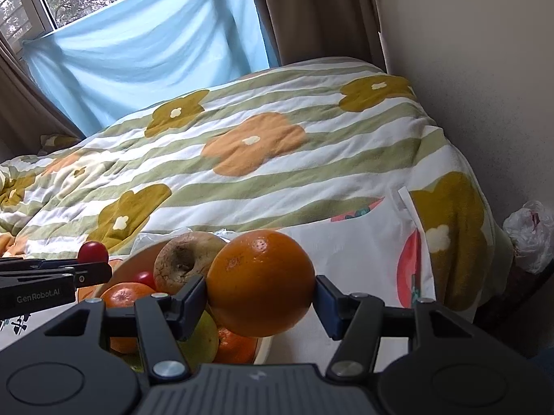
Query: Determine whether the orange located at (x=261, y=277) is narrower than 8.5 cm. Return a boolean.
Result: true
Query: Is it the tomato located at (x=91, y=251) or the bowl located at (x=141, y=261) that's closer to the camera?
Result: the tomato
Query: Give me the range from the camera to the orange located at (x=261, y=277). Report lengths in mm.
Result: ~119 mm
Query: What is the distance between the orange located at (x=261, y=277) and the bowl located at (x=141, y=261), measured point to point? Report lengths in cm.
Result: ~22.5 cm
